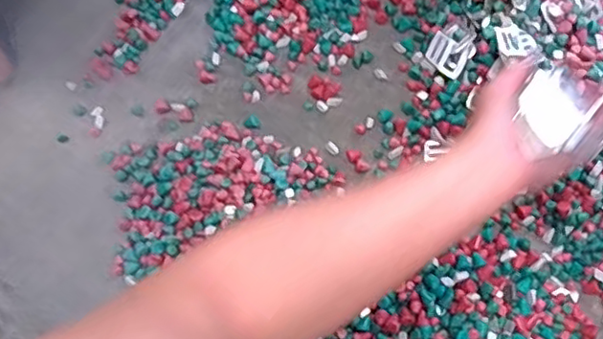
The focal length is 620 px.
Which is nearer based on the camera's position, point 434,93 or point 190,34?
point 434,93

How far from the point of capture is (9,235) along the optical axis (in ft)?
2.364

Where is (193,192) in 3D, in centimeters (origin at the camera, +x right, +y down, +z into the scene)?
(-10.7, 2.4, 67.4)

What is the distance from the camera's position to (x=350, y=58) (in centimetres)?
68.7

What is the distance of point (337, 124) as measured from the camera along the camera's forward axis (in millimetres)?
674

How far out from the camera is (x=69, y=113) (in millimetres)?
745

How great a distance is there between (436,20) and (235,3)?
22.6cm

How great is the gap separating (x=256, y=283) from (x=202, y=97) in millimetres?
393

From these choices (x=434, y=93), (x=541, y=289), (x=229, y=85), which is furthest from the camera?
(x=229, y=85)

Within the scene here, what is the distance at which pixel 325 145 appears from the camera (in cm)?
67.0

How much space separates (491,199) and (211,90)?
0.398m

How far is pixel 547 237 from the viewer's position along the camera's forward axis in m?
0.596

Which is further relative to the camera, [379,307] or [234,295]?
[379,307]

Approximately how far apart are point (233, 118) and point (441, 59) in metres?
0.234

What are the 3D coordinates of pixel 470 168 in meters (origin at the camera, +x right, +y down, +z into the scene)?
(0.114, -0.001, 0.405)

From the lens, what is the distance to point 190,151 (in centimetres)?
69.4

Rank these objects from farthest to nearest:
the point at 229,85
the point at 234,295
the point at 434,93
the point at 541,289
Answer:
the point at 229,85 > the point at 434,93 > the point at 541,289 > the point at 234,295

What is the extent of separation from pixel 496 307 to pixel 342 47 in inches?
12.80

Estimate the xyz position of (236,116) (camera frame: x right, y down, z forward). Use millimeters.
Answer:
(-66, -57, 695)

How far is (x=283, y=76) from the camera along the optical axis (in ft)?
2.287

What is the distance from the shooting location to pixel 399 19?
68.5cm

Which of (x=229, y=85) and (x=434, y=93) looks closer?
(x=434, y=93)

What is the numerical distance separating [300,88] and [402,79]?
0.113 metres
